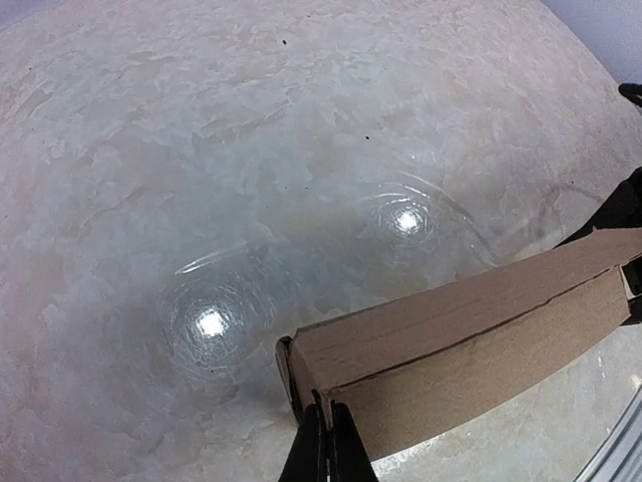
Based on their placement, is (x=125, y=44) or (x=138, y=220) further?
(x=125, y=44)

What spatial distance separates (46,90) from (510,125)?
0.45 meters

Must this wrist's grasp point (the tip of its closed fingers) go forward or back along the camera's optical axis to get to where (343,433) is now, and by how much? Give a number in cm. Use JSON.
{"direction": "back", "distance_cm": 1.9}

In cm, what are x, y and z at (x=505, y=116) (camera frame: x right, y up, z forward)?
(18.1, 12.3, 30.4)

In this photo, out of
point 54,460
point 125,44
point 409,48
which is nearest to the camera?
point 54,460

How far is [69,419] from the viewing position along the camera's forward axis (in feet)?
0.53

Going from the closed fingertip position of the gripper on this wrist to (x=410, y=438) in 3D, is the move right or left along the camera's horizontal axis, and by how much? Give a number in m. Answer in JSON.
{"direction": "right", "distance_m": 0.029}

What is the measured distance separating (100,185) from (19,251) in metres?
0.08

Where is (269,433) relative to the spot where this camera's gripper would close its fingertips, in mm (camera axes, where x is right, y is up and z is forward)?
(-32, -59, 88)

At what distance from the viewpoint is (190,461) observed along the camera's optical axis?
16.9cm

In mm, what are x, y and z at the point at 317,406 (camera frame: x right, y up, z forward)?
(-1, -43, 87)

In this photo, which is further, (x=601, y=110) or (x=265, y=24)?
(x=601, y=110)

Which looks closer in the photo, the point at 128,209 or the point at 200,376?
the point at 200,376

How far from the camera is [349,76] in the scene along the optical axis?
285mm

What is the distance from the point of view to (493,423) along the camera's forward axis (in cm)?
20.2

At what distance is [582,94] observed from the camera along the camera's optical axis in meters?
0.36

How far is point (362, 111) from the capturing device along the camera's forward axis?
273 millimetres

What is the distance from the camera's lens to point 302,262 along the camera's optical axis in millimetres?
222

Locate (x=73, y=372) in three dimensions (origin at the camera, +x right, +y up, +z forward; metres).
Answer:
(-0.155, -0.081, 0.173)

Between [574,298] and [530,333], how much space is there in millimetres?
34

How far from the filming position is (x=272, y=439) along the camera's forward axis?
7.15 inches

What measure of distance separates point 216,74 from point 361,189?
156 mm

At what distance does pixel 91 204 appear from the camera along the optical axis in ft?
0.69

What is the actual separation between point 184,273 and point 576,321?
0.22m

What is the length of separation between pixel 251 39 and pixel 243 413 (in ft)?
0.99

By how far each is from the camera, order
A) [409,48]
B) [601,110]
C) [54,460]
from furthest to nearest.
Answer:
1. [601,110]
2. [409,48]
3. [54,460]

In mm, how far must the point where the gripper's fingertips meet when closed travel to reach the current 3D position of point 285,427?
110
